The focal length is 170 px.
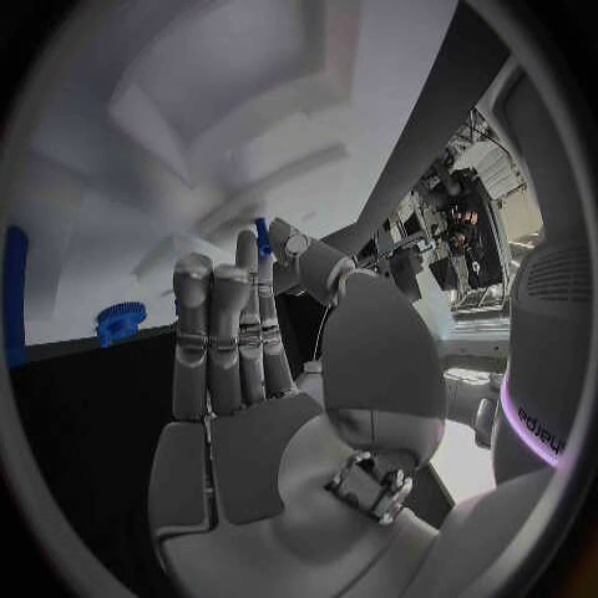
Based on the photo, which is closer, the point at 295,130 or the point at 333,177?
the point at 295,130

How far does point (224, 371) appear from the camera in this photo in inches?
3.13

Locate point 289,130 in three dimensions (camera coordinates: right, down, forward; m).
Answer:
(-0.002, -0.066, 0.067)

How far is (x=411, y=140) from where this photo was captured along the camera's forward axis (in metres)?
0.10

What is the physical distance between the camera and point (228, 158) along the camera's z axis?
0.07 meters

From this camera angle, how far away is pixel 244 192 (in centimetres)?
9.4

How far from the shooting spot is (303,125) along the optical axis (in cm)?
6.6

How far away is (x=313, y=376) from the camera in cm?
27.9

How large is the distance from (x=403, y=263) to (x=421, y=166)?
1.31 meters

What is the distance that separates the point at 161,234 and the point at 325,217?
0.534ft

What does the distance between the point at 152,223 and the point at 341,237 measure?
0.30 metres

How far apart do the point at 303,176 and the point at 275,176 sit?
0.02 metres

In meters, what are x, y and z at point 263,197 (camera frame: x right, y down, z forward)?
(-0.021, -0.055, 0.105)

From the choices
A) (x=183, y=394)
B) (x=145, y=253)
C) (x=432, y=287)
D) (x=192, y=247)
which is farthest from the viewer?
(x=432, y=287)

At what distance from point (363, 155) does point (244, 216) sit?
97mm

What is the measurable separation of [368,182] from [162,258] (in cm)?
19.6

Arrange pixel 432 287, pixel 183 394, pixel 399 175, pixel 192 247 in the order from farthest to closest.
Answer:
pixel 432 287 → pixel 399 175 → pixel 192 247 → pixel 183 394

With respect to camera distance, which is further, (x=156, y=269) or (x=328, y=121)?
(x=156, y=269)

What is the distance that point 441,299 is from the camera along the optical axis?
2791 mm

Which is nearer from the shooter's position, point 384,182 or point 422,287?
point 384,182

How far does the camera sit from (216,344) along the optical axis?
80 millimetres

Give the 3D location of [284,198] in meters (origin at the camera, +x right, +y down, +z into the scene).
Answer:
(-0.007, -0.059, 0.117)

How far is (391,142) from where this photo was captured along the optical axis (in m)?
0.10
